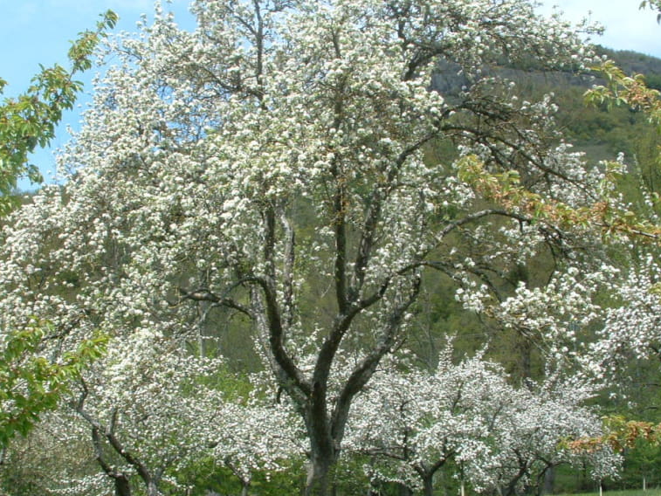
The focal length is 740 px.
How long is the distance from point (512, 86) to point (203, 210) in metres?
4.63

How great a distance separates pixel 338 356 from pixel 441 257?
30.8 feet

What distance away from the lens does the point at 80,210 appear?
376 inches

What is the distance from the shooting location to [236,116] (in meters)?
9.44

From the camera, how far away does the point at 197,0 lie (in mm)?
10726

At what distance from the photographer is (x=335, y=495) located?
22837mm

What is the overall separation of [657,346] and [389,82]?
45.7ft

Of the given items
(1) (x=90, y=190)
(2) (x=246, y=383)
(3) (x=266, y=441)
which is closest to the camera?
(1) (x=90, y=190)

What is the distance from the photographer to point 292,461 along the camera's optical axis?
1944cm

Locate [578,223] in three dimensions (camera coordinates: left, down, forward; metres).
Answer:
(-1.81, -0.18, 5.48)

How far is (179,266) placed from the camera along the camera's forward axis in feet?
30.1

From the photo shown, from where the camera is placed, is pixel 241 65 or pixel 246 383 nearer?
pixel 241 65

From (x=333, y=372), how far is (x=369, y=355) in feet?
33.2

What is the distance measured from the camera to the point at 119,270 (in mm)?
9723

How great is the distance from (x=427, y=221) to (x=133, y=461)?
7.33 meters

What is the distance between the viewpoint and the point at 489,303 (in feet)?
30.3

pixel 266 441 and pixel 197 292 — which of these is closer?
pixel 197 292

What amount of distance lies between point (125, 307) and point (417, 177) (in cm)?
403

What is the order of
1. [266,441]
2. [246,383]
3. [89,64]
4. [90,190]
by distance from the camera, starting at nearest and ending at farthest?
1. [89,64]
2. [90,190]
3. [266,441]
4. [246,383]

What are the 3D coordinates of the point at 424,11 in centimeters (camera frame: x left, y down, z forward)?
(-130, -326, 1031)

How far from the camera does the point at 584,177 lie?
33.4 ft

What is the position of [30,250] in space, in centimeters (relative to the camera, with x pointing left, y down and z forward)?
(386, 3, 947)

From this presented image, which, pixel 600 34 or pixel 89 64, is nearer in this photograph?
pixel 89 64
